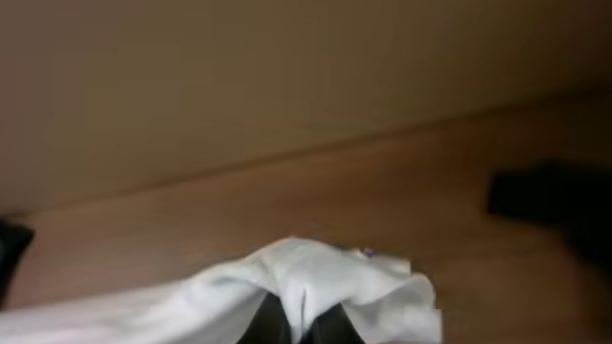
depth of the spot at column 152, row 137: 0.54 meters.
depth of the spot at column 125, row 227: 0.64 meters.
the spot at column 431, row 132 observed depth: 0.60 meters.
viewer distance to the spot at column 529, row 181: 0.47 meters.
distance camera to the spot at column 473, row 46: 0.45 meters.
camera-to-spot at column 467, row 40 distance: 0.44 meters.
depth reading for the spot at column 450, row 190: 0.53 meters.
